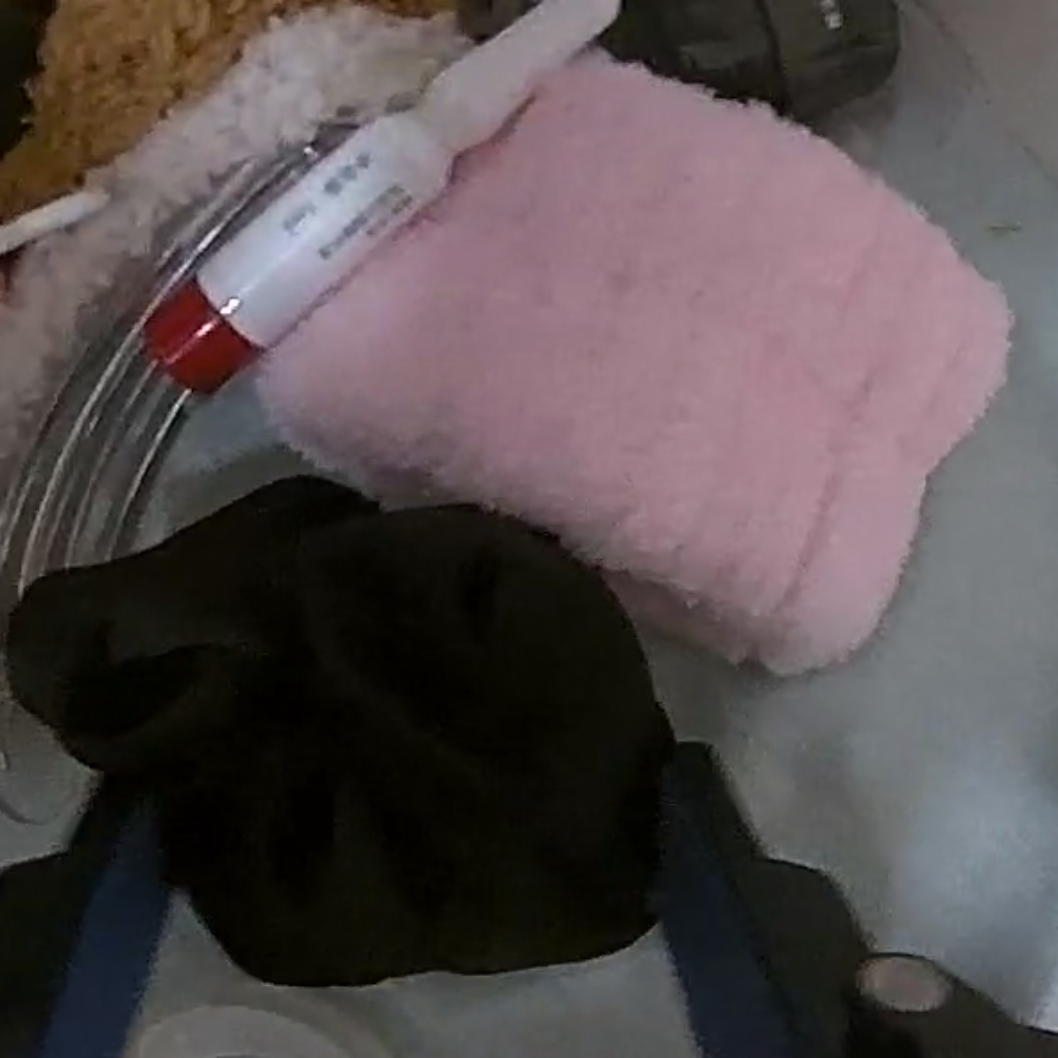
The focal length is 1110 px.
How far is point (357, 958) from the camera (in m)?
0.109
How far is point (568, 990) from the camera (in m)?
0.124
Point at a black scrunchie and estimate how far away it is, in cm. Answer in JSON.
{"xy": [400, 736], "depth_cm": 10.9}
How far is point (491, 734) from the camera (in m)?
0.111
